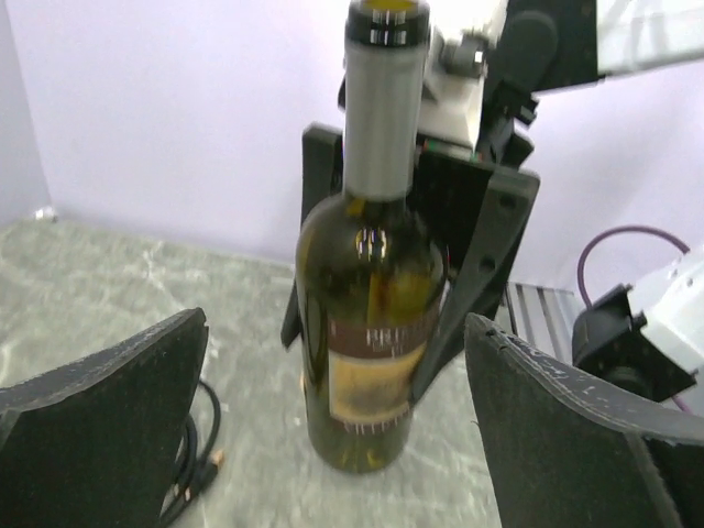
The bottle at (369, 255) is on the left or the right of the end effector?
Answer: Right
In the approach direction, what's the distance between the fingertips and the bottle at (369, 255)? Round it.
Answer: ~0.05 metres
